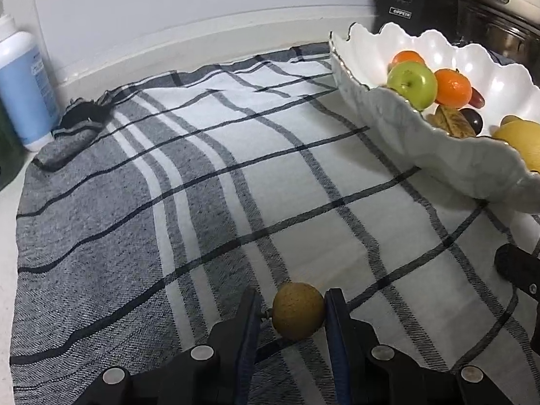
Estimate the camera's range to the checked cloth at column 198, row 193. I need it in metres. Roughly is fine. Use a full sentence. Along the camera's viewing axis, the checked cloth at column 198, row 193 is 0.19 metres out.
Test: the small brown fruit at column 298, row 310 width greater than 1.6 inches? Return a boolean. False
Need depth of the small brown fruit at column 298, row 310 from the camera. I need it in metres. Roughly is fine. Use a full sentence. The camera is separated from the small brown fruit at column 298, row 310 by 0.11 metres.
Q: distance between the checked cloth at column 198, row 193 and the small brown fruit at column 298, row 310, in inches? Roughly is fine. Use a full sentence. The Euclidean distance from the checked cloth at column 198, row 193 to the small brown fruit at column 298, row 310 measures 4 inches.
